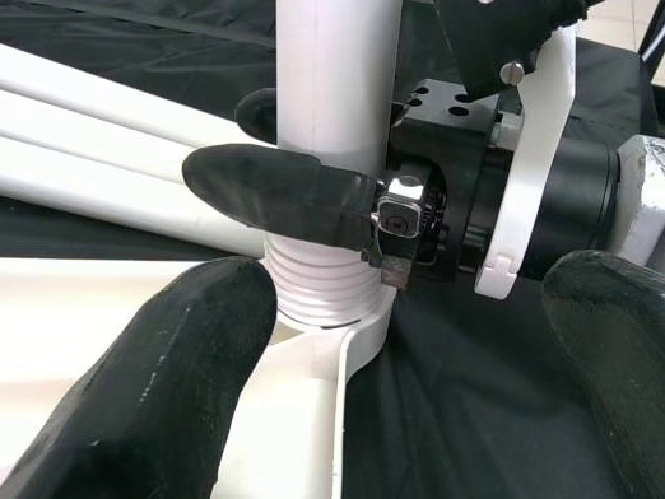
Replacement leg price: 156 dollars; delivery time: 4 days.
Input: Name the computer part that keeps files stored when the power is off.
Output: The storage drive
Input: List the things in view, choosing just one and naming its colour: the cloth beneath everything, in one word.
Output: Black
Input: What's the depth to the corner socket at <324, 355> in inches? Roughly is fine.
Output: 8
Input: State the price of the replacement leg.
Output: 156 dollars
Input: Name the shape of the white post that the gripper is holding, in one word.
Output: Cylinder
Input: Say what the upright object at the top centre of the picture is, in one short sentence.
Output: It is a smooth white cylindrical pole held by a black gripper.
